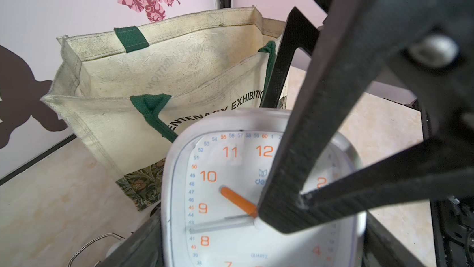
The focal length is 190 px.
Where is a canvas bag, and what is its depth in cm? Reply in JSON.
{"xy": [175, 70], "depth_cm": 36.4}
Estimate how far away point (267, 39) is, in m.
0.37
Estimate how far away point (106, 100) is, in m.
0.19
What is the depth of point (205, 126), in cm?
8.2
